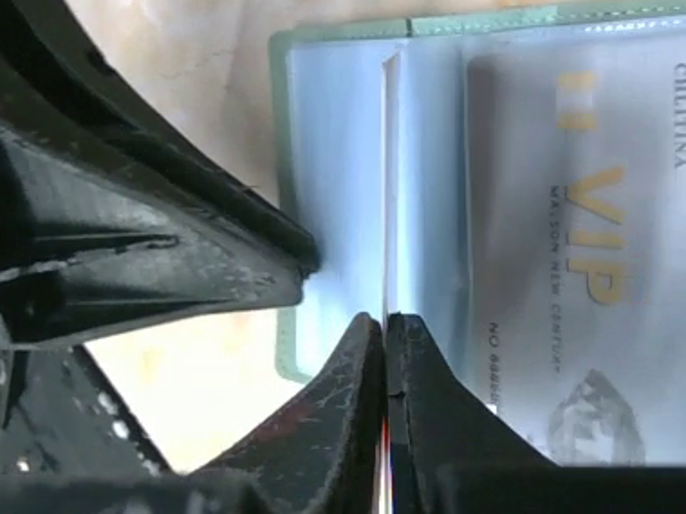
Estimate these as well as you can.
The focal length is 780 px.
Give the depth of the spot at column 558, row 100 relative to the camera. Answer: Somewhere near 159 millimetres.
From where the camera sits, does the spot at column 569, row 323 lie nearer than the spot at column 195, row 215? Answer yes or no. Answer: yes
How distant is the spot at column 394, row 287 from the spot at column 569, row 323? Answer: I'd say 47 millimetres.
